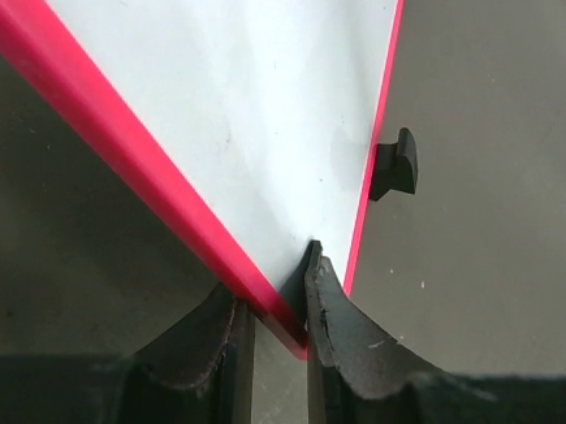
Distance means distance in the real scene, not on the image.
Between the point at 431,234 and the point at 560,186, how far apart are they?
15.6 cm

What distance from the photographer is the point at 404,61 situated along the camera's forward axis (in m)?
0.283

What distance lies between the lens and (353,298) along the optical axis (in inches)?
8.46

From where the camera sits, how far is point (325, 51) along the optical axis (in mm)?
166

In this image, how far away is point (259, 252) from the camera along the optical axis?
12.1 centimetres

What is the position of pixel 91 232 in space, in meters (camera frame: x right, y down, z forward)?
(-0.061, 0.006, 0.159)

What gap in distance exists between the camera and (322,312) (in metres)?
0.110

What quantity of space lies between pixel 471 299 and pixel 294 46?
17.5 cm

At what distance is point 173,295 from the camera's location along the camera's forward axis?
0.170 m

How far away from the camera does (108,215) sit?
0.539 ft

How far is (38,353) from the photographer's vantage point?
0.466 feet

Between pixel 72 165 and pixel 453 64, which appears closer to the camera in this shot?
pixel 72 165

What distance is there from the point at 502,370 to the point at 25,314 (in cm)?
22.6

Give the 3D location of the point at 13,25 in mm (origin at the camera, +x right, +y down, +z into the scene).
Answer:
(-33, -23, 61)

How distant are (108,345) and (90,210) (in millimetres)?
43

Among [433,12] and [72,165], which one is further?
[433,12]

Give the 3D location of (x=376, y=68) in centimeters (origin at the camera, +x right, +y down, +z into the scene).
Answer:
(4.0, -6.1, 21.6)

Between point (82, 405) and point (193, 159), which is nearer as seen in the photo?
point (82, 405)

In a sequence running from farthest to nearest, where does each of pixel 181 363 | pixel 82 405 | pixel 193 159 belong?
pixel 193 159, pixel 181 363, pixel 82 405

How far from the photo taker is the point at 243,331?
110 millimetres

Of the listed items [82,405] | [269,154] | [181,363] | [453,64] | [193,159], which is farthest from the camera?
[453,64]

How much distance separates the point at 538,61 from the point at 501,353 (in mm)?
239

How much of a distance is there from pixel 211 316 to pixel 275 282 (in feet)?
0.095
